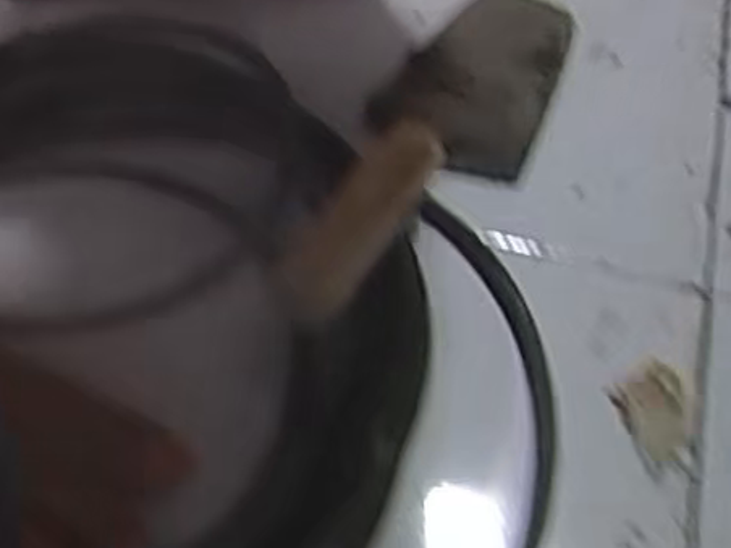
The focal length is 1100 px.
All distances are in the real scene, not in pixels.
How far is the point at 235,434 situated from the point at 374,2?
12.04 inches

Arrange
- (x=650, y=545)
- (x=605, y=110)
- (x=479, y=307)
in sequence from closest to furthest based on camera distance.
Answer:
(x=650, y=545) → (x=479, y=307) → (x=605, y=110)

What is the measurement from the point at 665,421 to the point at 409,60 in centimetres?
25.1

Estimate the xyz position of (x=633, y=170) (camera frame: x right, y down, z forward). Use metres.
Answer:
(0.147, -0.058, 0.616)

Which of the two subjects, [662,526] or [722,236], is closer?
[662,526]

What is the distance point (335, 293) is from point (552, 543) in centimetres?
14.0

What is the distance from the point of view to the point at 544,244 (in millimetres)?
579

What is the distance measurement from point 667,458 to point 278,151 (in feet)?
0.769

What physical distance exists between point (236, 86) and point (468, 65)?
0.146m

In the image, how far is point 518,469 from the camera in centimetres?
51.0

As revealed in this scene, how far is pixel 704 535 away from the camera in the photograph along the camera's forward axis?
494 millimetres

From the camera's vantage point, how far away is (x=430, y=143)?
1.725 feet

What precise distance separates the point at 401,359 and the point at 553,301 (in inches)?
3.69

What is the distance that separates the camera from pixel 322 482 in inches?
19.08

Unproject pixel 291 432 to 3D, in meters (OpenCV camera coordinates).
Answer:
(-0.033, 0.070, 0.495)

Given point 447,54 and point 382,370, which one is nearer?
point 382,370

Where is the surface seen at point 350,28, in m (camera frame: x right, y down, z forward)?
(-0.009, -0.148, 0.655)

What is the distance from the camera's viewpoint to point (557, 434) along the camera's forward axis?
0.516 metres

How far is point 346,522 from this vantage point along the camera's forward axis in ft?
1.568

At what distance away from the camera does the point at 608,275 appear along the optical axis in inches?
22.12

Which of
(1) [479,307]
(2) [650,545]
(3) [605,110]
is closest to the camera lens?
(2) [650,545]

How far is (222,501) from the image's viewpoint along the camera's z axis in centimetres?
48.1
